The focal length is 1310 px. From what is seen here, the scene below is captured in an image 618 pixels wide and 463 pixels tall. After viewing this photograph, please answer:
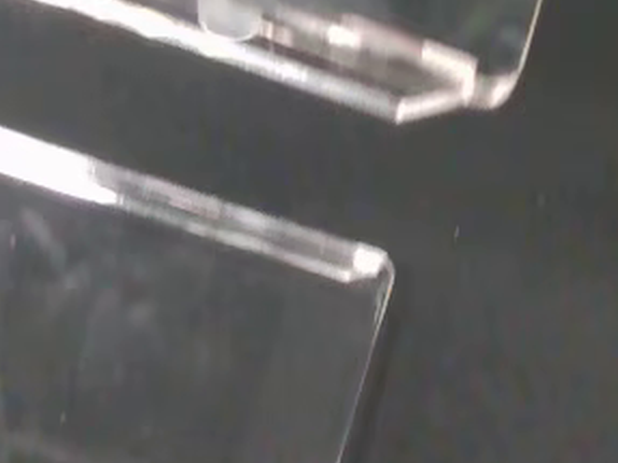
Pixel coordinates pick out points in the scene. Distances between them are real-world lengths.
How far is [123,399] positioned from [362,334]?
0.203 feet

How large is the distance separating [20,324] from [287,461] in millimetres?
73

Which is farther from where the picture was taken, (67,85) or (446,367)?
(67,85)

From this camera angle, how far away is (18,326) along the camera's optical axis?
324mm

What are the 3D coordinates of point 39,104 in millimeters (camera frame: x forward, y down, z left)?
(360, -34, 72)

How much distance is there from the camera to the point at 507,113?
38.2 cm

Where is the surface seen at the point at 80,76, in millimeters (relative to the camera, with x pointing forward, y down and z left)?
(367, -43, 63)

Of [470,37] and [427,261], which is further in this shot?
[427,261]

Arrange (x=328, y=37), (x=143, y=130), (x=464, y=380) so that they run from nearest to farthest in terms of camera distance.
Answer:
(x=328, y=37) → (x=464, y=380) → (x=143, y=130)

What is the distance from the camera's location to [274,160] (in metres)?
0.361

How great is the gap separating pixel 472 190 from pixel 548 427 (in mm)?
72

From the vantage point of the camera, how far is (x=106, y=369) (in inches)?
12.67

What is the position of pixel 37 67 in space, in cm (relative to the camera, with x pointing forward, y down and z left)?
(36.6, -4.5, 7.4)

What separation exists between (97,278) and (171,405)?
0.127 ft

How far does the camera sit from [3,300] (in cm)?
32.8

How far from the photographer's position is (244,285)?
339mm

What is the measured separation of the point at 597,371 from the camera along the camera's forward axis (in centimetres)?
34.1

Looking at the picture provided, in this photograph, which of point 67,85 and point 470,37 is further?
point 67,85

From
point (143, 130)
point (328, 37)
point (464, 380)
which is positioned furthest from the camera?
point (143, 130)

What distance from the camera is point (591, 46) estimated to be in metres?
0.400

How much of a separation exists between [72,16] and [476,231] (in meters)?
0.130

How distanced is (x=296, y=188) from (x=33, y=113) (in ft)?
0.239

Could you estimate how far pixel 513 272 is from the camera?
1.160ft
